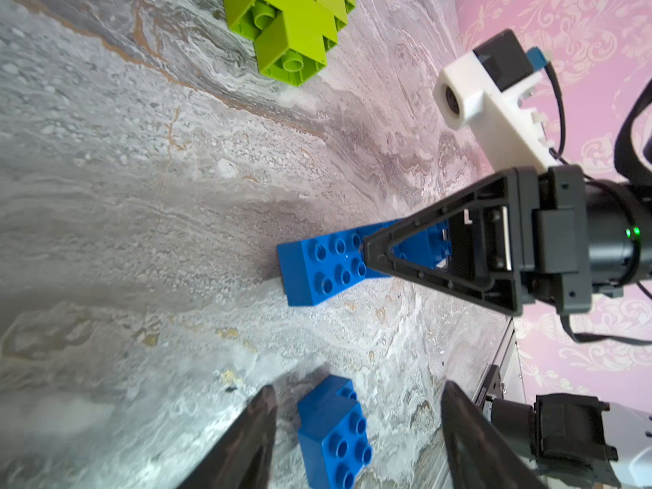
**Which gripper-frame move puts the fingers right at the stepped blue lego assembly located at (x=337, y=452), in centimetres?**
Move the gripper 1.2 cm left, 6.6 cm down and 1.7 cm forward.

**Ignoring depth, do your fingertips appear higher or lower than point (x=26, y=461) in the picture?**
The fingertips are higher in the picture.

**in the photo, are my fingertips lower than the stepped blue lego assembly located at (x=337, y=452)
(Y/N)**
N.

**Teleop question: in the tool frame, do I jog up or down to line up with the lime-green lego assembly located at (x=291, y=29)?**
In gripper coordinates, pointing straight at the lime-green lego assembly located at (x=291, y=29) requires the gripper to move up.

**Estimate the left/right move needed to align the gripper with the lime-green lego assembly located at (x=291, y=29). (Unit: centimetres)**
Should be 4.0 cm left.

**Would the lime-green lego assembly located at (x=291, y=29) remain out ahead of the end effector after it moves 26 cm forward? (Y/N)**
N

